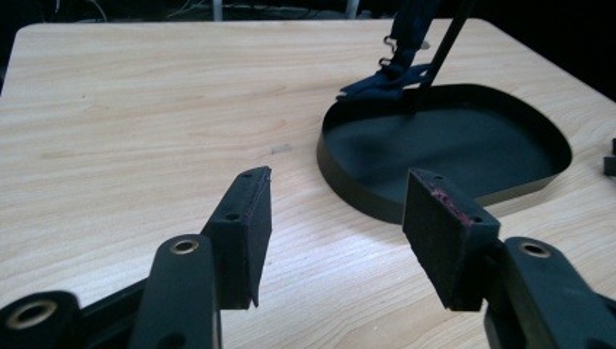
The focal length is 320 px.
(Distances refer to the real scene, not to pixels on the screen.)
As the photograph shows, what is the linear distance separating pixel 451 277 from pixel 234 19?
2.016 meters

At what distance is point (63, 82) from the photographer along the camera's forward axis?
321 mm

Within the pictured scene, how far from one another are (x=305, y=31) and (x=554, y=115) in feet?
1.266

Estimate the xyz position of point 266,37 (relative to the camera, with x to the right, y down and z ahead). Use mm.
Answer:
(-60, -199, 455)

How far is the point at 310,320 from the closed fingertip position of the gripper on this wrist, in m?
0.133

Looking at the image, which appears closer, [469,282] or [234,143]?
[469,282]

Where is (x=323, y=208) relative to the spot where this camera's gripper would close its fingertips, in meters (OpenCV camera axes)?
(0.003, 0.022, 0.160)

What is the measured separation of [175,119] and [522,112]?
16.28 inches

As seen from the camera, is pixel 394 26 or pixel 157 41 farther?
pixel 157 41

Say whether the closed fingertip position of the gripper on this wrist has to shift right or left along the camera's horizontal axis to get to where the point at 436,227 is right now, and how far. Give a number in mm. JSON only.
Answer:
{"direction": "right", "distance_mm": 24}

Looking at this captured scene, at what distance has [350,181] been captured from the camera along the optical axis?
0.862 ft

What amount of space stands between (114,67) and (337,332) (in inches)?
13.99

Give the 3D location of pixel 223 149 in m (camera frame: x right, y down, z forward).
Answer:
(-0.081, -0.024, 0.298)

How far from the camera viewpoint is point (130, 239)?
0.225 metres

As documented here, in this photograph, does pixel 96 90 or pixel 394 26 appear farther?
pixel 96 90

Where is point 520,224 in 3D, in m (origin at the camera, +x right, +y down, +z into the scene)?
(0.203, 0.048, 0.300)

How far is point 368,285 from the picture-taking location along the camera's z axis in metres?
0.234

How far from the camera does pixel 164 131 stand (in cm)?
30.0

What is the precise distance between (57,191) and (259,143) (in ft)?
0.548

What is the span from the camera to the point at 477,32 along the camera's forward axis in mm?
615

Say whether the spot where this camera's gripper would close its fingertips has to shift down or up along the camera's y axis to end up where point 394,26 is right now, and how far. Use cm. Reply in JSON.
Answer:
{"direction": "up", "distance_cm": 11.5}

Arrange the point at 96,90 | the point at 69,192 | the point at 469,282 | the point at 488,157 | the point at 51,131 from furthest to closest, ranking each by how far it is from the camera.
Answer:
the point at 488,157
the point at 96,90
the point at 51,131
the point at 69,192
the point at 469,282

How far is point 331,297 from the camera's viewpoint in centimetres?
22.4

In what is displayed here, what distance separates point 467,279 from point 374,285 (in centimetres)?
17.2

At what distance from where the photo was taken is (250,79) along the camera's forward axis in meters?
0.380

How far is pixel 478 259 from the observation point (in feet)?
0.233

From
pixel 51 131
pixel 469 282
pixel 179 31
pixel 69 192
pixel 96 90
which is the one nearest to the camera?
pixel 469 282
